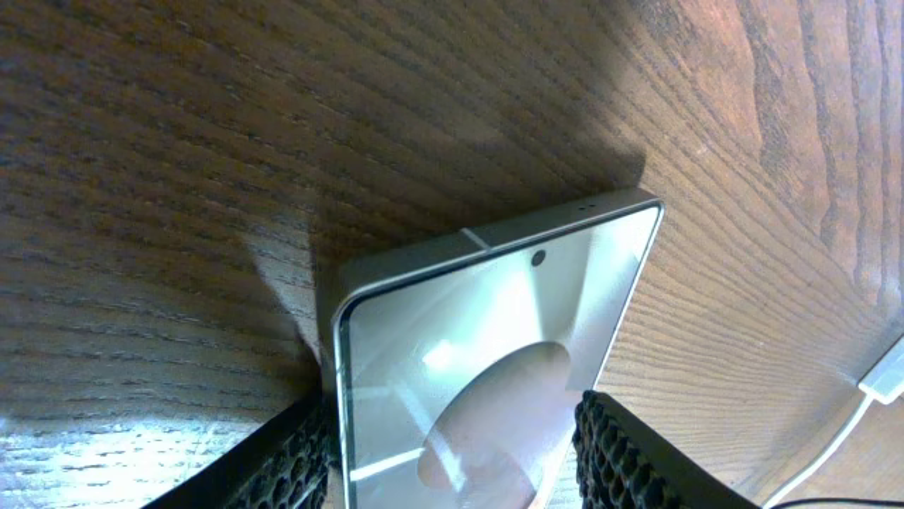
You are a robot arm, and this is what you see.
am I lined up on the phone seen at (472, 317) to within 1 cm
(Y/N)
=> N
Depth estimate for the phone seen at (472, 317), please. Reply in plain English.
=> It's about 8.6 cm away.
